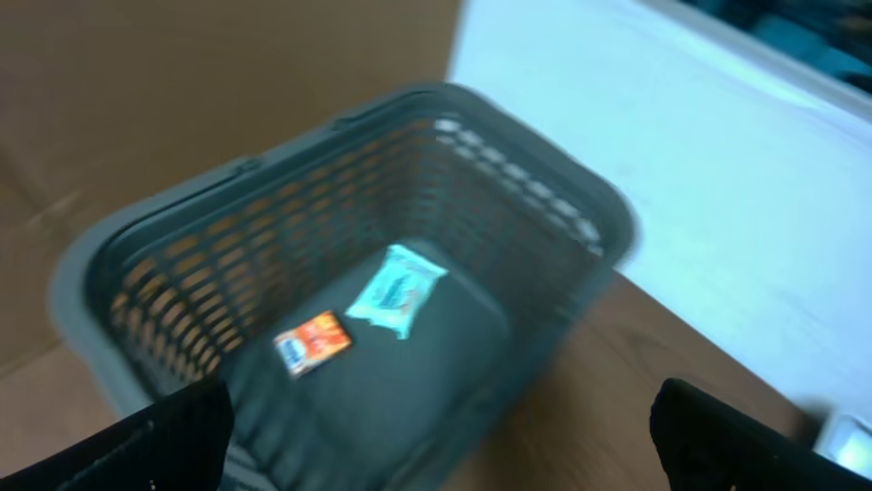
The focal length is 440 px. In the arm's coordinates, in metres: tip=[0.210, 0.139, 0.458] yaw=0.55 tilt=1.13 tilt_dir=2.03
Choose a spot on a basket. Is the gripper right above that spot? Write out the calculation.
Basket: at (247, 251)
Spot straight below the gripper: below the image
Offset right in the image ≈ -0.138 m
Offset up in the image ≈ 0.234 m
Image right, in the arm's axes = (cos(yaw), sin(yaw)) = (cos(0.55), sin(0.55)) = (0.853, 0.523)
Image up, in the arm's axes = (-sin(yaw), cos(yaw)) = (-0.523, 0.853)
Move = offset right · image right + offset up · image up = -0.138 · (0.853, 0.523) + 0.234 · (-0.523, 0.853) = (-0.240, 0.127) m
Target = tip + move = (0.210, 0.139) + (-0.240, 0.127) = (-0.030, 0.266) m
Distance to move = √((-0.240)² + 0.127²) = 0.272 m
Lined up (within 0.02 m)? 0.272 ≥ 0.02, so no
